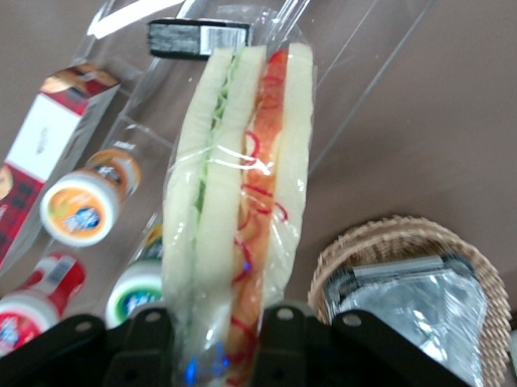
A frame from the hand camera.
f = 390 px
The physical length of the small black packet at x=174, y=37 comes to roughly 7 cm.
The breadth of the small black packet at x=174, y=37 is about 3 cm.
